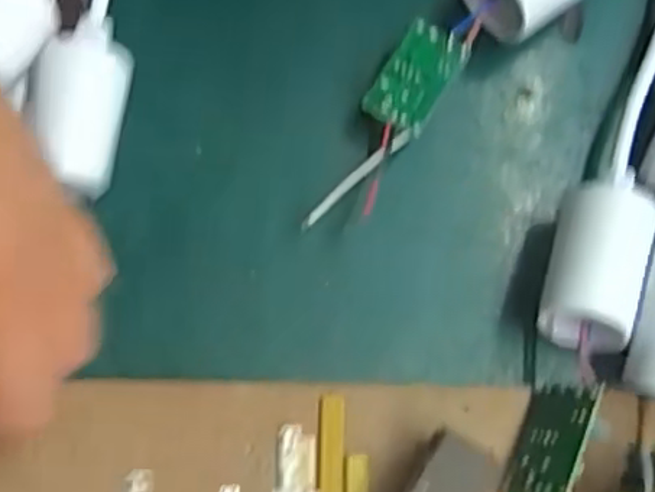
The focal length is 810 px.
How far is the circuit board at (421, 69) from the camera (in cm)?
26.0
